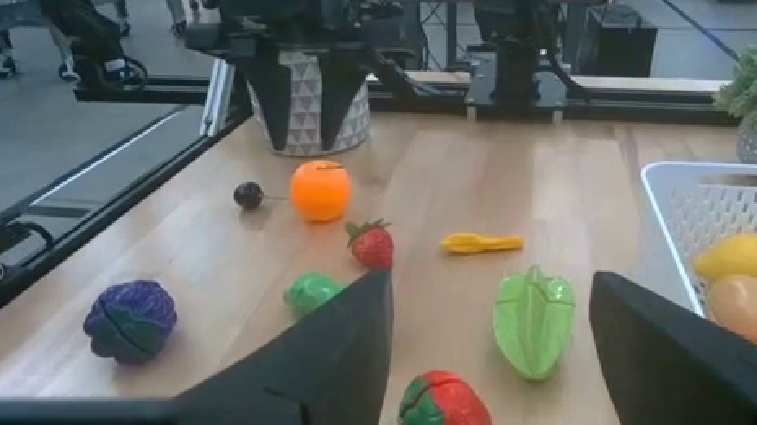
### Is the gripper currently to the right of the yellow lemon at (748, 254), so that it must move left?
nope

### Measured only along the gripper's pointing direction, how far away from the fingertips is the yellow lemon at (748, 254)?
0.224 m

